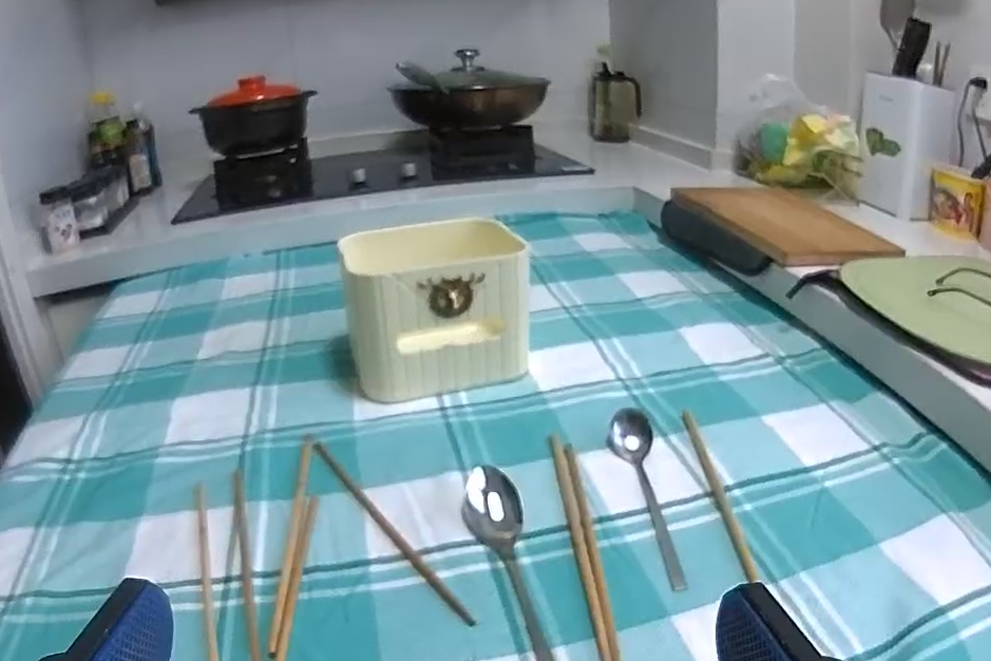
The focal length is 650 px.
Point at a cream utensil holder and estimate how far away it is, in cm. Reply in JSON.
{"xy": [436, 295], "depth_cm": 53.8}
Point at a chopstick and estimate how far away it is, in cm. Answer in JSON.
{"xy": [330, 461], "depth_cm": 51.0}
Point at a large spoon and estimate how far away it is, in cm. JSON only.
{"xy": [489, 495], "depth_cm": 43.2}
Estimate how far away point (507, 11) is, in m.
1.334
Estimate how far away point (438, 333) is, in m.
0.559
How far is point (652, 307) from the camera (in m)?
0.723
